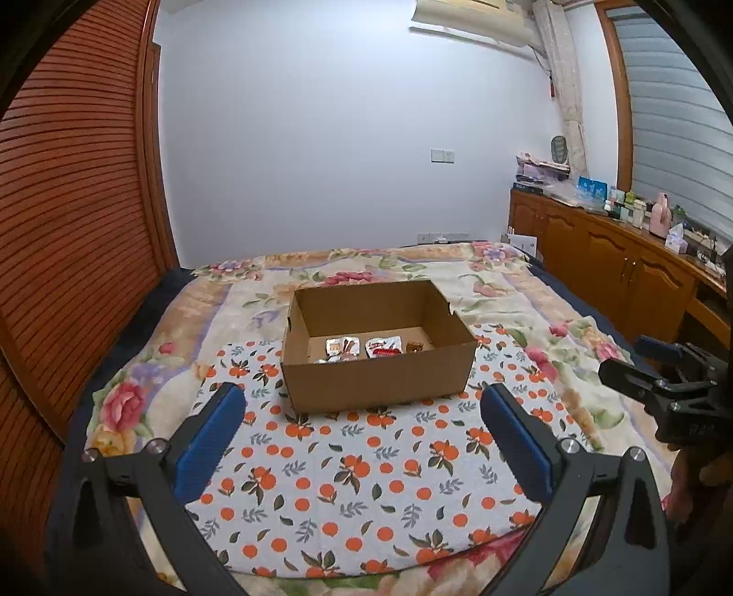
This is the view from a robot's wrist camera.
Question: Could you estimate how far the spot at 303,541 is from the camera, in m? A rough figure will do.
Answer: Approximately 0.26 m.

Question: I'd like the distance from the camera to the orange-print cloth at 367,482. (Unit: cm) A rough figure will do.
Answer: About 34 cm from the camera.

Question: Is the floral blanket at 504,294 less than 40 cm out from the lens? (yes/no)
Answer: No

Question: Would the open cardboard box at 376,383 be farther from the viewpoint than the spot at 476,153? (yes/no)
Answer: No

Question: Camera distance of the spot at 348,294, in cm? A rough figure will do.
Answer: Its depth is about 61 cm.

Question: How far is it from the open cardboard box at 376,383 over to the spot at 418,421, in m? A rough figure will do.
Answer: I'd say 0.10 m.

